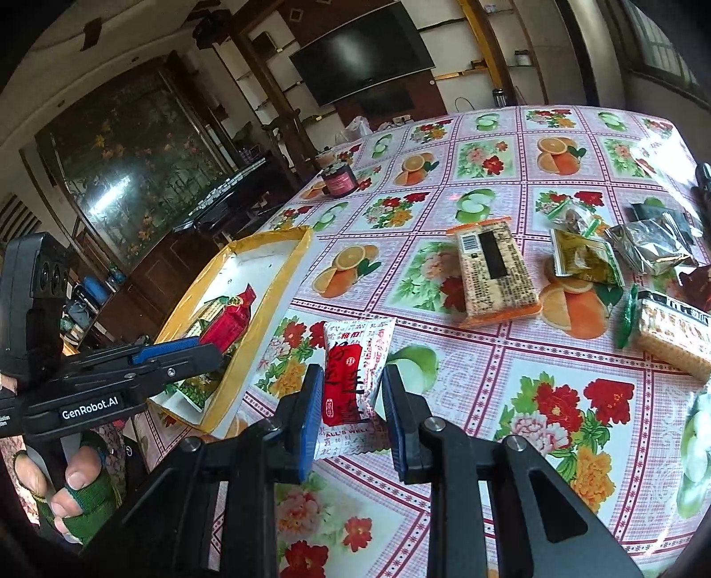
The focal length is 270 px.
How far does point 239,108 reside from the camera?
2.567m

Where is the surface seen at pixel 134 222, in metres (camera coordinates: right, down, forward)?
(-2.262, -0.811, 2.098)

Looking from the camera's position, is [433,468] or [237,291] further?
[237,291]

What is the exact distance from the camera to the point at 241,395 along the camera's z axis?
23.7 cm

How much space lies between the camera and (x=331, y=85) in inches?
76.90

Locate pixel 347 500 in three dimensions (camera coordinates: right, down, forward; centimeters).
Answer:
(-0.3, 12.5, 13.9)

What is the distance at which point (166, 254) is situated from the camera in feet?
7.787

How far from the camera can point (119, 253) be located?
78.94 inches

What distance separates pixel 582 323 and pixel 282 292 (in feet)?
0.948

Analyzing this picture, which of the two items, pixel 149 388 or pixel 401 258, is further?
pixel 401 258

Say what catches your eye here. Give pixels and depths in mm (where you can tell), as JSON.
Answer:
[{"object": "silver bag", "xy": [653, 244]}, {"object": "biscuit pack", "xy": [671, 333]}, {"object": "green packet", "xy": [582, 258], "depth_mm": 156}, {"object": "orange-edged cracker pack", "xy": [493, 266], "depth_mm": 194}, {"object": "tray", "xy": [266, 235], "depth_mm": 404}]

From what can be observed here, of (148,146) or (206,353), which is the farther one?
(148,146)

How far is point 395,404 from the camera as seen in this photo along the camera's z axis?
0.089m

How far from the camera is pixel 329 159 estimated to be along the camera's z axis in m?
0.435

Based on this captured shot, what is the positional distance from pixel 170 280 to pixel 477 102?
10.968 ft

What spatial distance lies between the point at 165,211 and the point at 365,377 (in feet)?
10.491

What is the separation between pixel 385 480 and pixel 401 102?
102.78 inches

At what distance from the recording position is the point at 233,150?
2.830 metres
